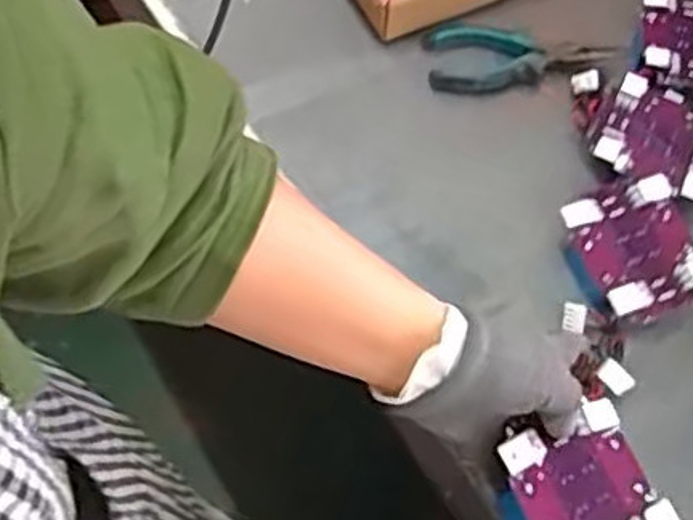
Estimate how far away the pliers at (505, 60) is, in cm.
75.1
